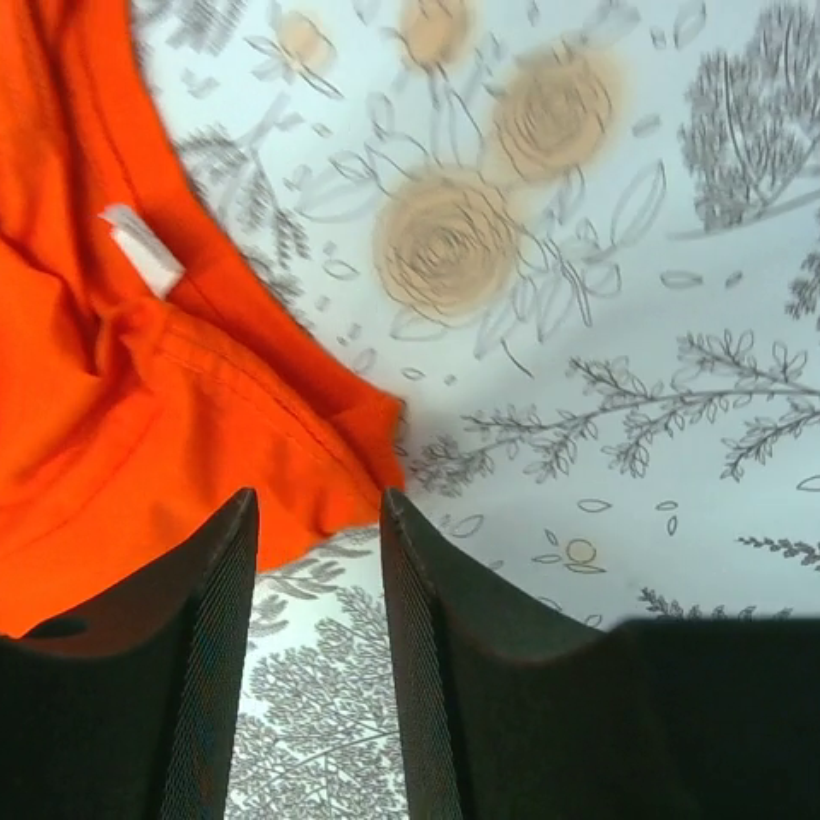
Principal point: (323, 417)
Question: Along the camera's axes (x forward, y left, z up), how many cm is the small white label from the gripper's fingertips in x, in y, and in z? Make each value positive if it lies on that axis's positive side of the fingertips.
Answer: (5.4, 4.8, 6.3)

